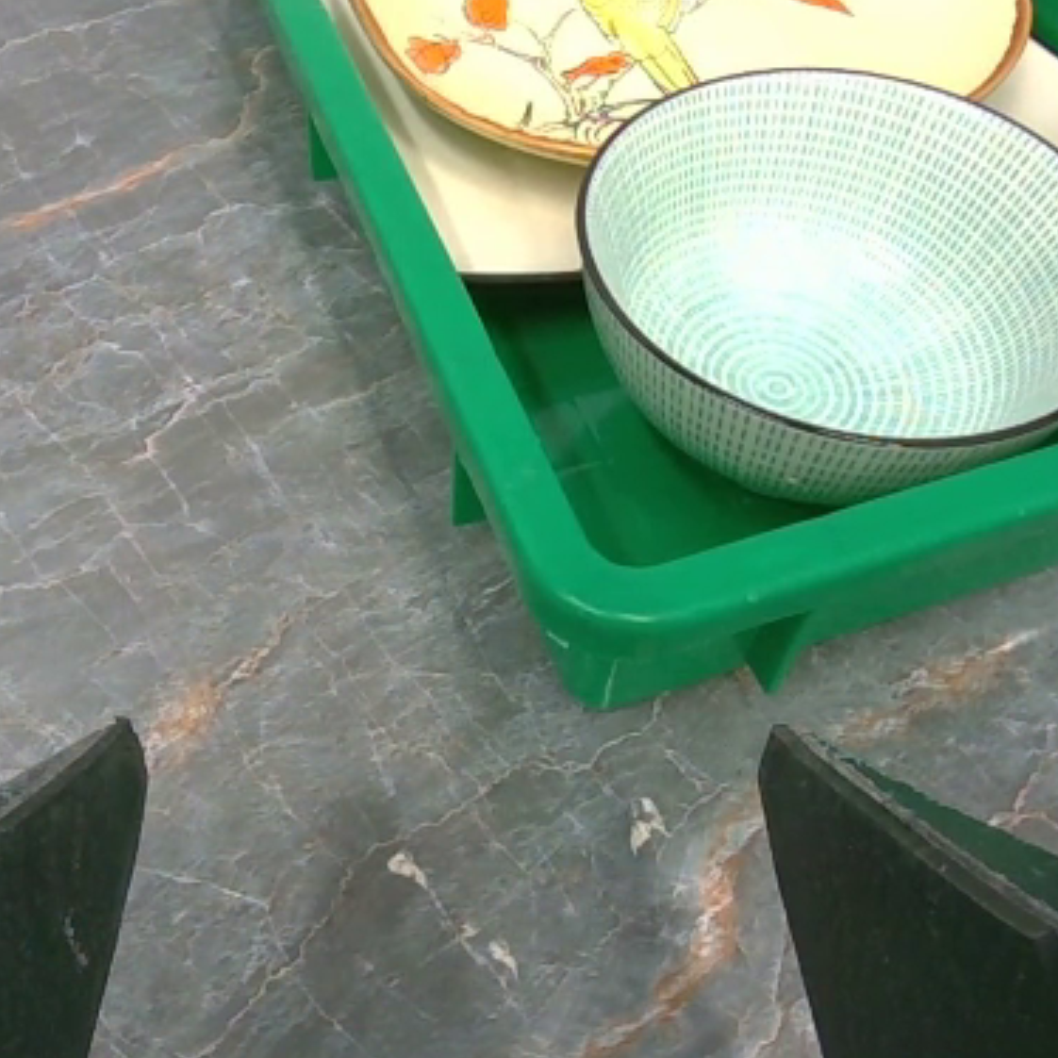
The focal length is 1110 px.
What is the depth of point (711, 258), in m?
0.260
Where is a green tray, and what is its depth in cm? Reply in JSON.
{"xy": [663, 578], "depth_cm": 17.5}
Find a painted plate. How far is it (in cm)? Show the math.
Location: (538, 32)
Edges: (371, 41), (1025, 41)
Span in pixels = 1025 − 371 = 654 px
True span ≈ 17.9 cm
Distance = focal length × true span ÷ span in pixels = 1110 × 17.9 ÷ 654 = 30.4 cm
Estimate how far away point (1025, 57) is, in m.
0.321
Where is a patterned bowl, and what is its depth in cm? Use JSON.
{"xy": [858, 287], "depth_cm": 25.9}
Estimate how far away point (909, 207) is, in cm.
25.0
